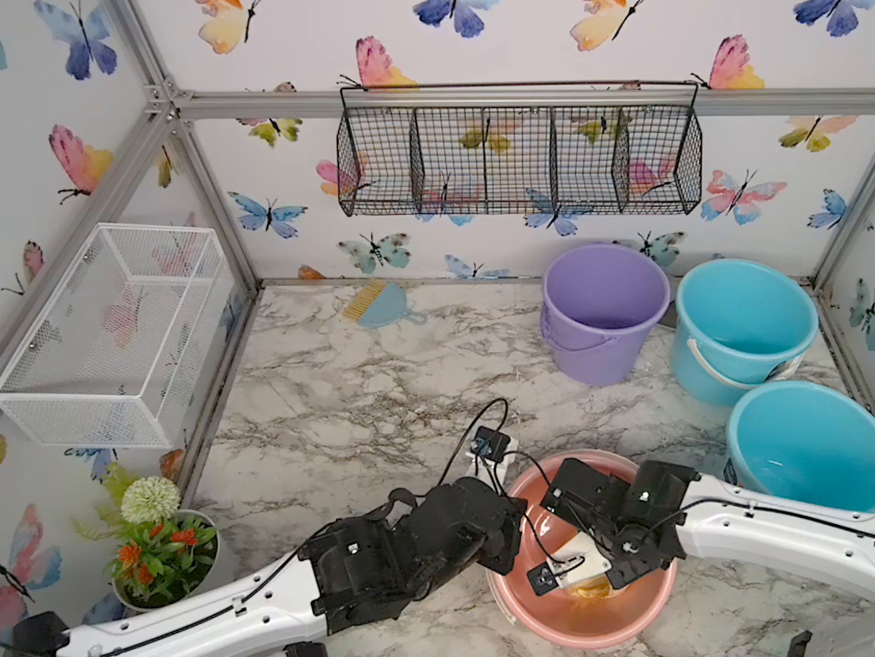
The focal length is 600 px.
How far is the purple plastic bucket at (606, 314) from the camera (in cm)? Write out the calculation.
Physical size ≈ 25.7 cm
Endpoints: (601, 386), (610, 242)
Size in the image = √((610 - 601)² + (386 - 242)²) = 144 px
Depth = focal length · physical size / size in the image = 600 · 25.7 / 144 = 107.1 cm
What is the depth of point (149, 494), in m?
0.763
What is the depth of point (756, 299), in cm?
97.4
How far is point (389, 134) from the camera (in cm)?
97.6
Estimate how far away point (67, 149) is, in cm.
78.5
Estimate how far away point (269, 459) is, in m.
0.982
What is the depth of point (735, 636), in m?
0.814
